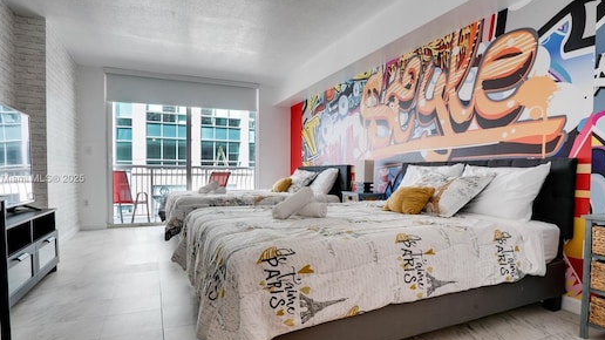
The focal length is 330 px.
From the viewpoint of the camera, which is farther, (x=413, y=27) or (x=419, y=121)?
(x=419, y=121)

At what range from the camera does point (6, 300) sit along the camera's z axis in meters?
1.53

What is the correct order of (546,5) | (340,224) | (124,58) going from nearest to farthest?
(340,224)
(546,5)
(124,58)

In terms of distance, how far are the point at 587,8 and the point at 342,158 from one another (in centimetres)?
318

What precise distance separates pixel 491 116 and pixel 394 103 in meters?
1.27

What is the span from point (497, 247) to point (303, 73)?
160 inches

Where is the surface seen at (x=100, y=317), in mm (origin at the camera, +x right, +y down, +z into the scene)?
(-1288, 940, 2138)

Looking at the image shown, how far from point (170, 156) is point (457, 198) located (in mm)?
6053

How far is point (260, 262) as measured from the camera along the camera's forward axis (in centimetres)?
137

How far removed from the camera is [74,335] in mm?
1895

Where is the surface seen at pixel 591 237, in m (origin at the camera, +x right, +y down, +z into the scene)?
(1.62, 0.38, 1.83)

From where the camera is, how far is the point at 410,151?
366cm

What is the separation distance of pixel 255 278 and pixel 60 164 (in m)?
4.30

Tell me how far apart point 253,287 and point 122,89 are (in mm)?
5434

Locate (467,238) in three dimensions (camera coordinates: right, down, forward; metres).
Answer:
(0.93, 0.39, 1.86)

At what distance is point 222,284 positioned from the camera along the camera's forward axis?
1.42 meters

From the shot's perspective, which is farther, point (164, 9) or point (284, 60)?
point (284, 60)

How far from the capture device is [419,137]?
11.6ft

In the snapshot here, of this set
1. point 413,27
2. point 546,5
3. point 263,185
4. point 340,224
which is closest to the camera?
point 340,224

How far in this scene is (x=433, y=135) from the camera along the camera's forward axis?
3370mm

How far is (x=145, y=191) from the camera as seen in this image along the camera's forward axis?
6.82m

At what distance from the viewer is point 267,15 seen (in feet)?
11.6
